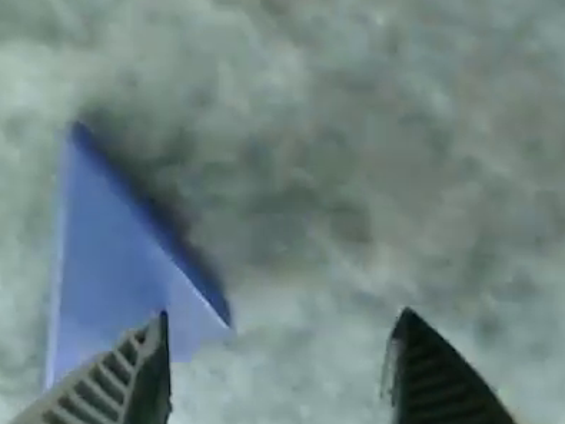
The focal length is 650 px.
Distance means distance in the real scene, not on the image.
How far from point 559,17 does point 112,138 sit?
0.07 metres

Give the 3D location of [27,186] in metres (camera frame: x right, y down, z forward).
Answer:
(-0.043, -0.004, 0.108)

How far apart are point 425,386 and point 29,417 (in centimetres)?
6.0

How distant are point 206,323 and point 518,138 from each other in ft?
0.21

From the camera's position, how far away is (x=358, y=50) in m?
0.11

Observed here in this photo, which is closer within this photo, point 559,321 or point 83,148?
point 83,148

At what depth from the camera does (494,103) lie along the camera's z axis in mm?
115

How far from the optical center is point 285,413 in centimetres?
13.6

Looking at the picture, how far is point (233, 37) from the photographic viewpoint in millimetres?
103

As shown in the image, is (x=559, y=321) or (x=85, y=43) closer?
(x=85, y=43)

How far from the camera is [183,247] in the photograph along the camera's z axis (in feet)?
0.38

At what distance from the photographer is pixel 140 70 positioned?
0.338 ft

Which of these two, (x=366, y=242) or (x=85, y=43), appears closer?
(x=85, y=43)

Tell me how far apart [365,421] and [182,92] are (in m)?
0.08

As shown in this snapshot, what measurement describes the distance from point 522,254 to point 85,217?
82 mm

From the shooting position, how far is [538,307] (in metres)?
0.14

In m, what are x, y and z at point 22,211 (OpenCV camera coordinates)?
(-0.045, 0.000, 0.110)

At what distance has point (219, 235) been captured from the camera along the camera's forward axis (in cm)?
11.7

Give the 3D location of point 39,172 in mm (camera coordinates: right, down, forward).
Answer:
(-41, -7, 107)

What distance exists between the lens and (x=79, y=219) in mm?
107

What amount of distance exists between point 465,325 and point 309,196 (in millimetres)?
44
